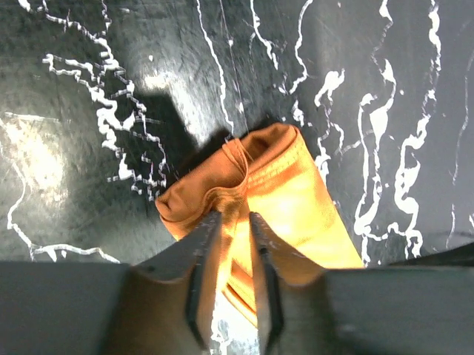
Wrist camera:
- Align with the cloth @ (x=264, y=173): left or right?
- Right, as far as I can tell.
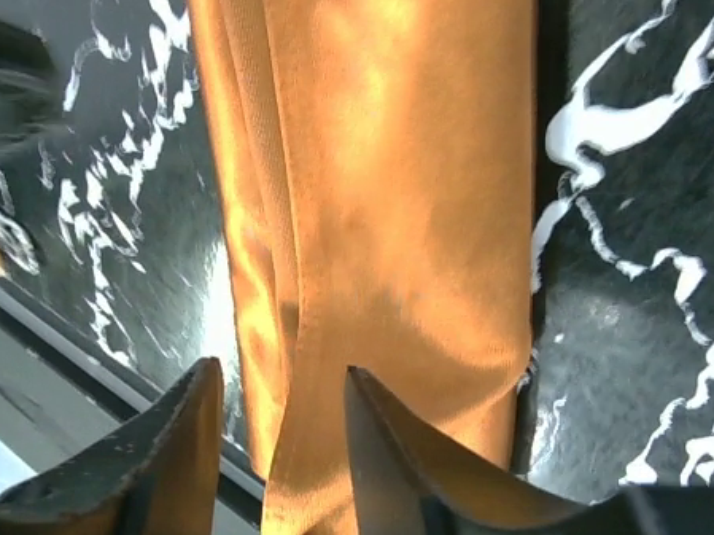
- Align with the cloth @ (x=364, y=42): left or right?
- Right, as far as I can tell.
